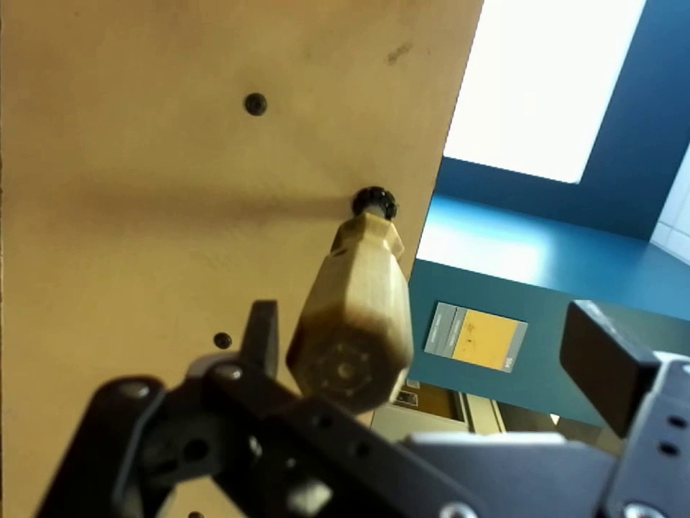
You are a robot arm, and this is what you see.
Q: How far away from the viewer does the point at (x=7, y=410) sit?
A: 0.426 m
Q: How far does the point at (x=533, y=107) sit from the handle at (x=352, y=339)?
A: 3.698 m
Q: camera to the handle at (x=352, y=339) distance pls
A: 0.141 m
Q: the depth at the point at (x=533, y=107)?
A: 3.486 m
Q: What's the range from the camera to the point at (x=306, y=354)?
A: 0.144 m
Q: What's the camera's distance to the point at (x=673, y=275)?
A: 2.791 m
